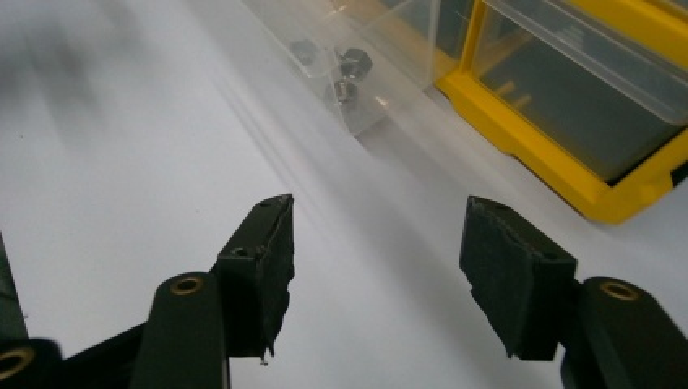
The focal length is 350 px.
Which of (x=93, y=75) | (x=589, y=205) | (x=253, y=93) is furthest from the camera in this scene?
(x=93, y=75)

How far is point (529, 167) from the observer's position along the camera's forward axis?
236 mm

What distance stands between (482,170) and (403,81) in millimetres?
82

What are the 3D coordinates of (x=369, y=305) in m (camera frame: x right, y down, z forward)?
(0.015, 0.067, 0.212)

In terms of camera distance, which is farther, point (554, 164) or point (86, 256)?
point (86, 256)

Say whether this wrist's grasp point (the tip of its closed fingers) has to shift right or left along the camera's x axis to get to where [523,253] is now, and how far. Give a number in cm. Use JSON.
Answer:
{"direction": "right", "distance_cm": 2.8}

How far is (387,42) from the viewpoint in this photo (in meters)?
0.213

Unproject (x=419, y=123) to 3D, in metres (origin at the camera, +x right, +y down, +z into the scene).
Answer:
(0.056, -0.052, 0.260)

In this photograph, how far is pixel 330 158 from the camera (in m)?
0.260

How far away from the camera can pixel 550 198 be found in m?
0.226

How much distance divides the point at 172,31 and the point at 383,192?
27.7 centimetres

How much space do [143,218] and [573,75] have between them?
0.292 m

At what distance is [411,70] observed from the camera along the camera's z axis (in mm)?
238

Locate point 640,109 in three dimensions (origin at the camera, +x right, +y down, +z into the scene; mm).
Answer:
(137, -39, 162)

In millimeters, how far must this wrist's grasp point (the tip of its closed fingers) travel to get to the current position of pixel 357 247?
120

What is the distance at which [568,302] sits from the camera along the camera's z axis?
0.229 ft

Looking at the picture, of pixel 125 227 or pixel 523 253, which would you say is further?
pixel 125 227

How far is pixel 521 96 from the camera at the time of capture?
0.719ft

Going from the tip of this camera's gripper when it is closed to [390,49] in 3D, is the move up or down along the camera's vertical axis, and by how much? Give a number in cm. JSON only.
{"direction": "up", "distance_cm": 9.6}

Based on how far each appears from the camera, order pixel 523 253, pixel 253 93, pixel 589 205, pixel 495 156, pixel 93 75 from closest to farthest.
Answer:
pixel 523 253, pixel 589 205, pixel 495 156, pixel 253 93, pixel 93 75

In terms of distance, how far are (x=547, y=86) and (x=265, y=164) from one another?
0.192 m

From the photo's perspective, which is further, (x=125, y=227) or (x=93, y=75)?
(x=93, y=75)

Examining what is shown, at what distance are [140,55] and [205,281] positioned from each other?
0.358 m

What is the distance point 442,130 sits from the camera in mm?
256

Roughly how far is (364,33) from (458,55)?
0.077m

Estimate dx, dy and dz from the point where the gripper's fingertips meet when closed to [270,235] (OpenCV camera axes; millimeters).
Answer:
(-25, 3, -33)

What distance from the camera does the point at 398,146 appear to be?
25.5cm
